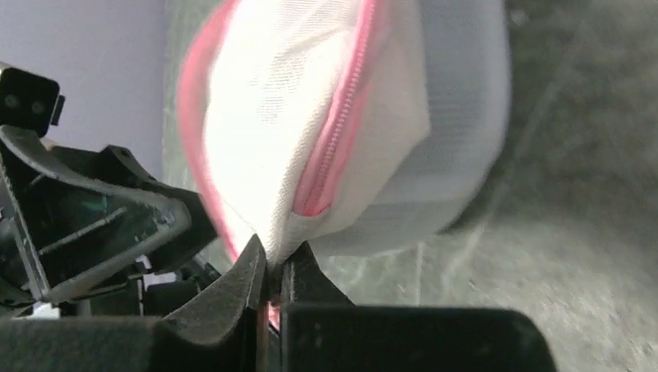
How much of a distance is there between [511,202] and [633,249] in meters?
0.046

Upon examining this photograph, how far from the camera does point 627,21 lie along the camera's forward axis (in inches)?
5.81

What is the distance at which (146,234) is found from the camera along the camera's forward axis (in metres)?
0.210

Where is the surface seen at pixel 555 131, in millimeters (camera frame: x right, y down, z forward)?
(85, -21, 167)

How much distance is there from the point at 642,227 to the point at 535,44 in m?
0.077

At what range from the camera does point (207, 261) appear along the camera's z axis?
1.681 ft

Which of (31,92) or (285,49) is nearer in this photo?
(285,49)

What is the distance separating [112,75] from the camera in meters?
0.658

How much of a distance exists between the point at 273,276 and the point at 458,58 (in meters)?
0.106

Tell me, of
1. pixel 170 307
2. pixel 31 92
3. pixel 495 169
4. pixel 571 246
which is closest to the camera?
pixel 571 246

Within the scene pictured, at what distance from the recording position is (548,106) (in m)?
0.169

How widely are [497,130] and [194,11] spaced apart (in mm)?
488

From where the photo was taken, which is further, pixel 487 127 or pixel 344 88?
pixel 487 127

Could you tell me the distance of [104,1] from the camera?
63.9 centimetres

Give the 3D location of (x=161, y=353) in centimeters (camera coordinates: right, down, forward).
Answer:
(-1.4, 1.4, 3.4)

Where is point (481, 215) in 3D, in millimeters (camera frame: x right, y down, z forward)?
(67, 13, 194)

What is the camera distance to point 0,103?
250mm

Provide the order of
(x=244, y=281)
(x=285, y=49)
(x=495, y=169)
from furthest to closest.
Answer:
(x=495, y=169) > (x=285, y=49) > (x=244, y=281)

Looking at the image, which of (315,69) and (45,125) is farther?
(45,125)

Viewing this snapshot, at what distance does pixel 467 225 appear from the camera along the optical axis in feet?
0.658

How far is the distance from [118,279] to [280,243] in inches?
6.62

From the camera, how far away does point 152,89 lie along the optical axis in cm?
69.2

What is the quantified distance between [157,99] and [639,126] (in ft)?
2.256
